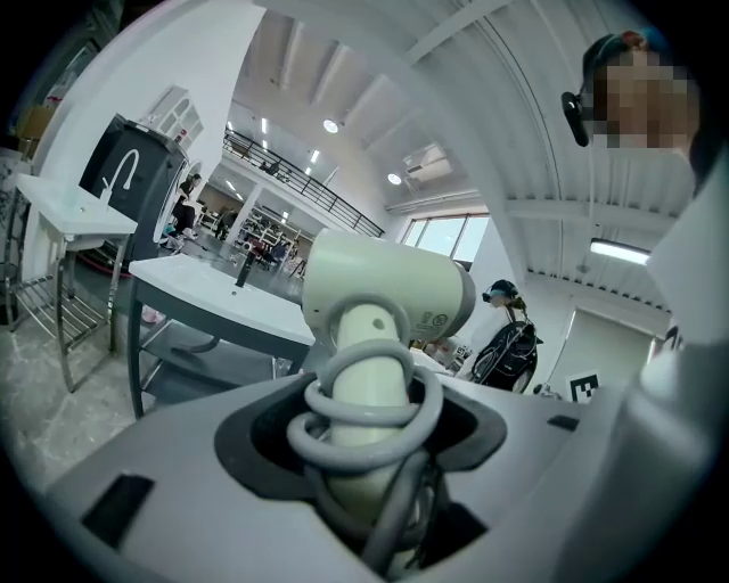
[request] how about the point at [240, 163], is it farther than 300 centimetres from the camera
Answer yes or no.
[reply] Yes
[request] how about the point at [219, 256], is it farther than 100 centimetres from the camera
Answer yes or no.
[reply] Yes
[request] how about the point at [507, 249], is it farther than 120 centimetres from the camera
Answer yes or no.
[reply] Yes
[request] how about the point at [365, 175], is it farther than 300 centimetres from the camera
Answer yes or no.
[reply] Yes
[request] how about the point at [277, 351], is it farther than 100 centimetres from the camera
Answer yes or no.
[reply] No
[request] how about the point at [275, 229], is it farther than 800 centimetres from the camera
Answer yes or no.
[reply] No
